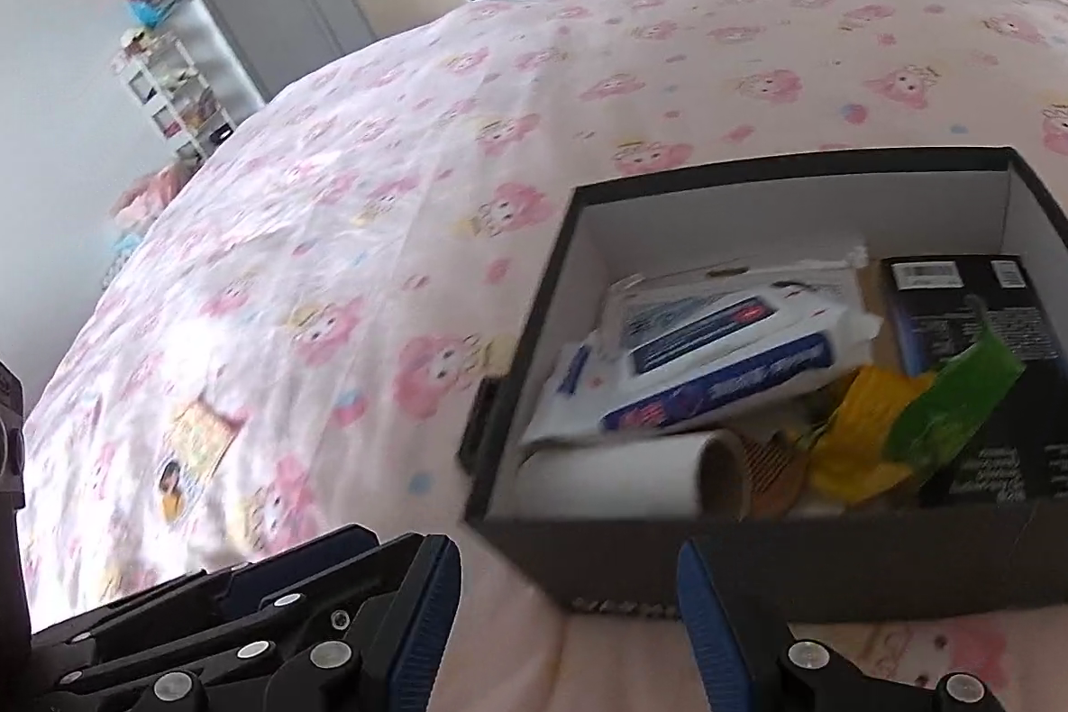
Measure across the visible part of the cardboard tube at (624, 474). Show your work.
Actual size ~ 10.1 cm
Opposite edges: (517, 474), (748, 474)
Apparent size = 748 - 517 = 231 px
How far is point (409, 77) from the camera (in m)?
0.844
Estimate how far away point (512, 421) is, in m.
0.249
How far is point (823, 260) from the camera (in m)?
0.317
